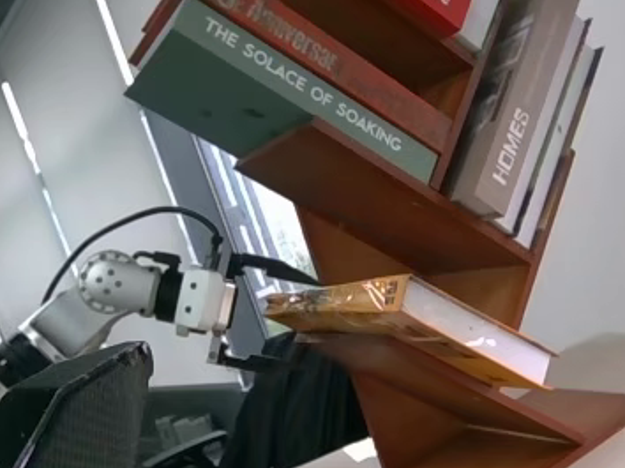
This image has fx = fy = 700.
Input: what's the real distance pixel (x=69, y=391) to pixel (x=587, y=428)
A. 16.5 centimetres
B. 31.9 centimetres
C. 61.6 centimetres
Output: C
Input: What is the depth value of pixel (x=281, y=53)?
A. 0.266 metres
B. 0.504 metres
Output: B
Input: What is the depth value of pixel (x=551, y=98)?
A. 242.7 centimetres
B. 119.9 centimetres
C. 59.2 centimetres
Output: C
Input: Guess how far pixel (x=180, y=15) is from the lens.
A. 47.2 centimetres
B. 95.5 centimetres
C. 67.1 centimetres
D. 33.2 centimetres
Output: A
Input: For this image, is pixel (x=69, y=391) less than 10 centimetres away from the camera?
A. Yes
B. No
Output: A
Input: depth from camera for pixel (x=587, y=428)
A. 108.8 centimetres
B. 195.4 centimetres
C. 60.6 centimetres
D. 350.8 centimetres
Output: C
